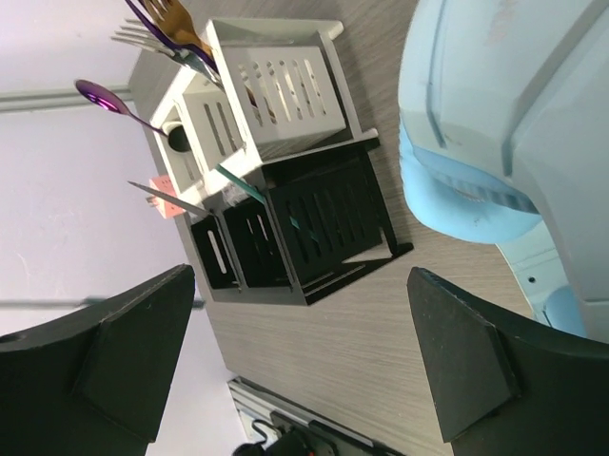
Find the depth of the surface at 54,161. [mm] Reply in plain English.
Answer: The depth is 751 mm.
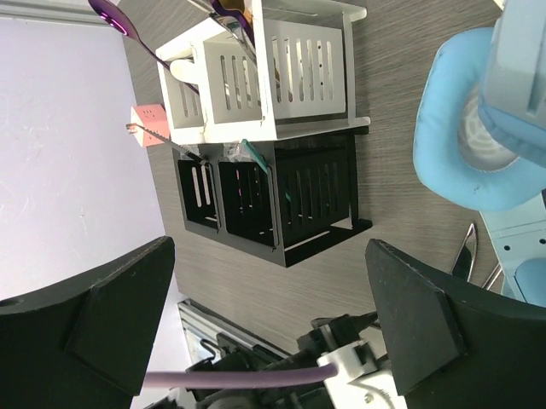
Find the depth of the surface at 69,331. [mm] Reply in plain English.
Answer: The depth is 74 mm.
